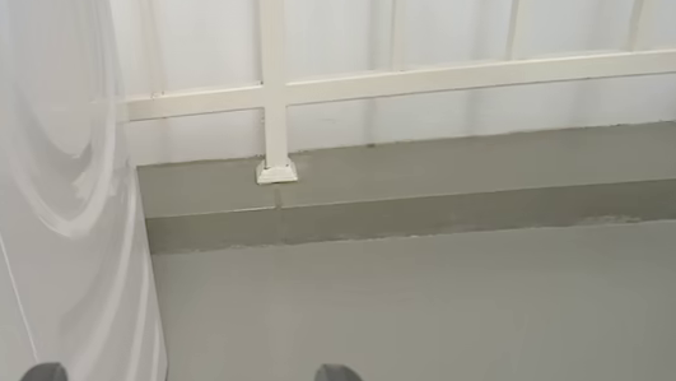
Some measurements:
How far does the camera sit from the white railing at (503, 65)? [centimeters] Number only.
110.1
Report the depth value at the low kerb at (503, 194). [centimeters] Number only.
104.8
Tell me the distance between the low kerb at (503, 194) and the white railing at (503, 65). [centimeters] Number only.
20.5
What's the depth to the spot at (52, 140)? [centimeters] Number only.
36.4
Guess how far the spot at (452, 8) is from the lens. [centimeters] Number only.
111.2
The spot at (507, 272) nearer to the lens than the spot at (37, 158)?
No.
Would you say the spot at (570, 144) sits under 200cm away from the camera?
Yes.
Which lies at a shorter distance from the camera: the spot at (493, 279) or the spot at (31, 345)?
spot at (31, 345)
